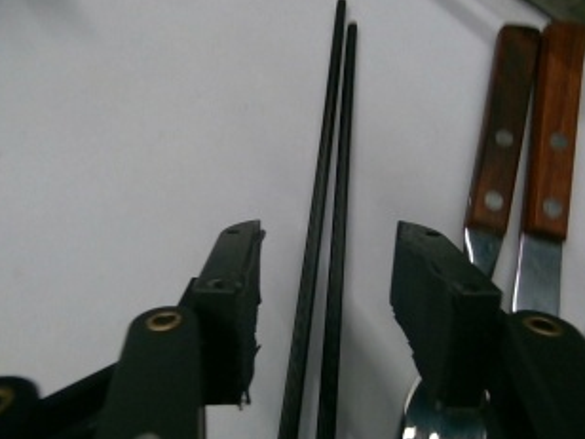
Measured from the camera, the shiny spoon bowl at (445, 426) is 12cm away.
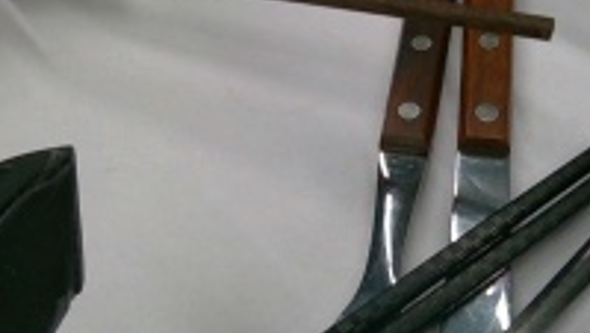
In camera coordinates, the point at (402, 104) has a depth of 17cm.
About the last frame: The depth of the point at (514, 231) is 15cm.
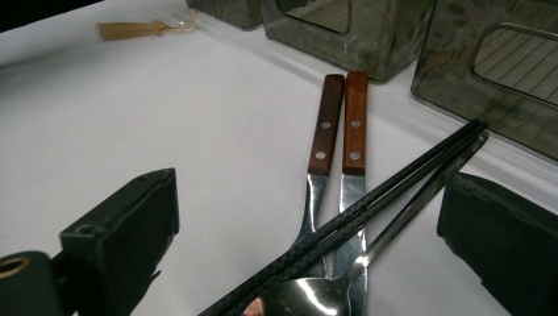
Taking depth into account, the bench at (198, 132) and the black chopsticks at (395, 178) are 14cm apart.
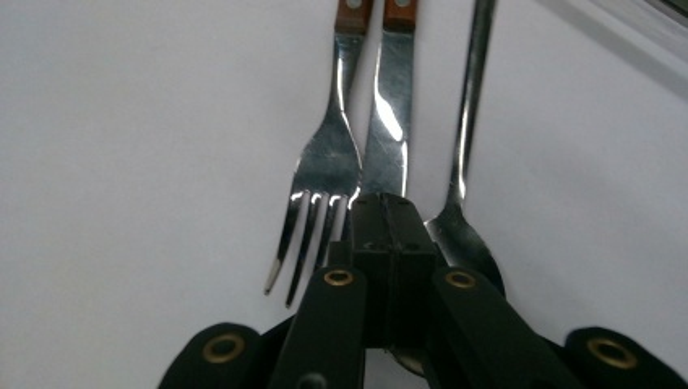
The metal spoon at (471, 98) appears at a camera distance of 13cm.
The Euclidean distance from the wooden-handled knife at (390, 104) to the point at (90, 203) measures 11cm.
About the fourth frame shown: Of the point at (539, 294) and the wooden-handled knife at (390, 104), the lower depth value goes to the point at (539, 294).
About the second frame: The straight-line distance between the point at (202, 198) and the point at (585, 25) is 13cm.
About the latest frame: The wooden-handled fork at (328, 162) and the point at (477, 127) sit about 6cm from each other.
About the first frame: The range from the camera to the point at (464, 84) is 17cm.
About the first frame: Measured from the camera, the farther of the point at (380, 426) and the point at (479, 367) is the point at (380, 426).
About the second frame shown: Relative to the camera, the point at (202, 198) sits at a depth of 17cm.
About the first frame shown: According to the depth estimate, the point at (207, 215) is 15cm from the camera.
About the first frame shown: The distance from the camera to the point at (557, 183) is 14cm.
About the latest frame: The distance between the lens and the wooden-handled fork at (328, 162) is 12cm.
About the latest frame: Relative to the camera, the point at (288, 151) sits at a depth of 13cm.
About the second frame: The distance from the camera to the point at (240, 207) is 17cm.
